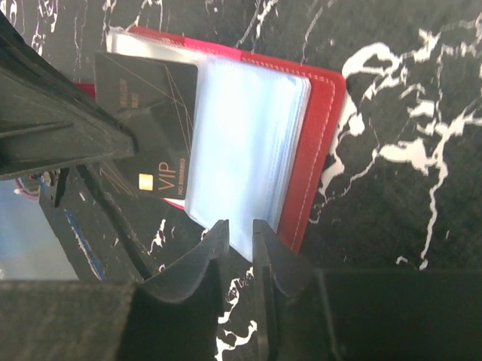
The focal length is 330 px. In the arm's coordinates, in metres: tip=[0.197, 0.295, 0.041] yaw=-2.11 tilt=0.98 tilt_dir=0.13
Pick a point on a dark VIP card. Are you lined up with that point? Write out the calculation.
Dark VIP card: pixel (144, 86)
Spot straight below the gripper: (277, 213)
Error right in the picture: about -0.065 m
Error up in the picture: about 0.067 m
Picture right, in the arm's axes = (cos(yaw), sin(yaw)) = (cos(-2.11), sin(-2.11)) = (-0.513, -0.858)
Picture up, in the arm's axes = (-sin(yaw), cos(yaw)) = (0.858, -0.513)
Move = error right * picture right + error up * picture up = -0.065 * (-0.513, -0.858) + 0.067 * (0.858, -0.513) = (0.091, 0.021) m
Target = tip + move = (0.197, 0.295) + (0.091, 0.021) = (0.288, 0.316) m
Distance to move = sqrt(0.091^2 + 0.021^2) = 0.093 m
Lined up (within 0.02 m)? 0.093 >= 0.02, so no
